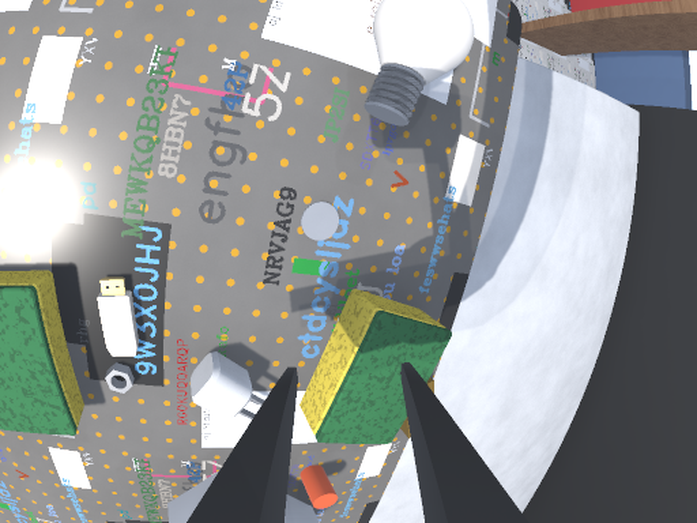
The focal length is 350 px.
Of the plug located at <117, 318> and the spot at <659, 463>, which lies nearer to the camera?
The plug located at <117, 318>.
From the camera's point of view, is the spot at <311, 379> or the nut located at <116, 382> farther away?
My answer is the spot at <311, 379>.
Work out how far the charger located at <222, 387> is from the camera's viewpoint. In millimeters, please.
Looks like 174 mm.
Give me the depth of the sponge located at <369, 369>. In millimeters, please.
That's 199 mm.
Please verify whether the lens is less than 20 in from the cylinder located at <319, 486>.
Yes
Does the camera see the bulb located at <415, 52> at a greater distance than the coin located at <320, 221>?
No
